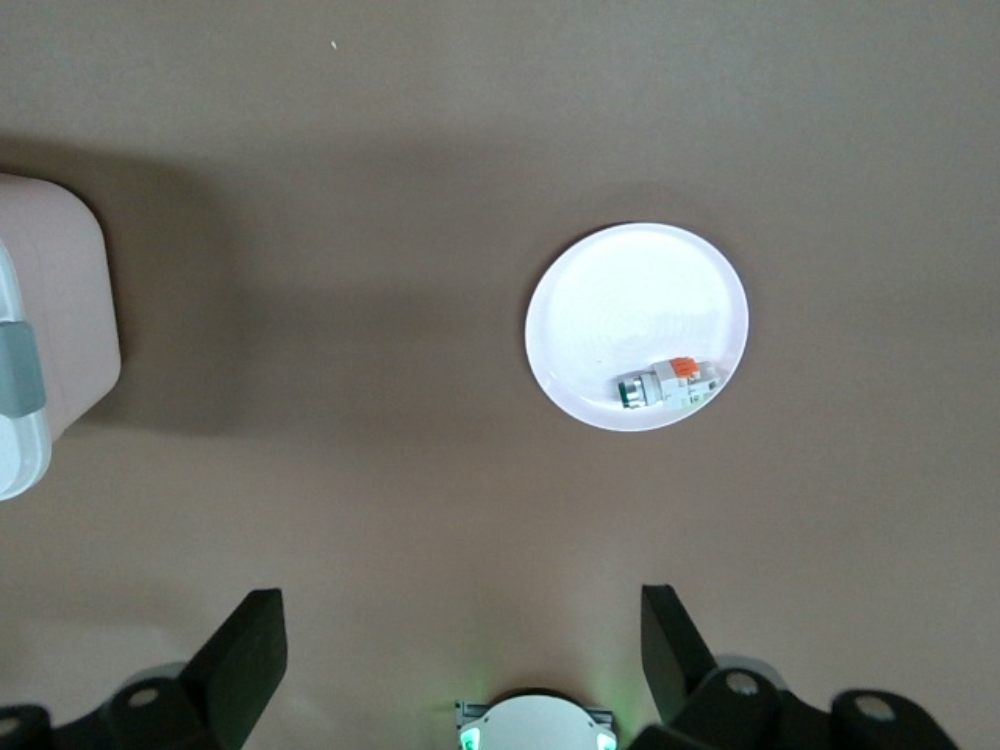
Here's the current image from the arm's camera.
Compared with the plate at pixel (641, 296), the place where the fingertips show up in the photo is lower.
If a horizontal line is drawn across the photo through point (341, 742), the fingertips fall above it.
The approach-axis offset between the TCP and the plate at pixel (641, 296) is 35 cm.
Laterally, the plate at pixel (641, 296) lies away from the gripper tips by 13 cm to the right.
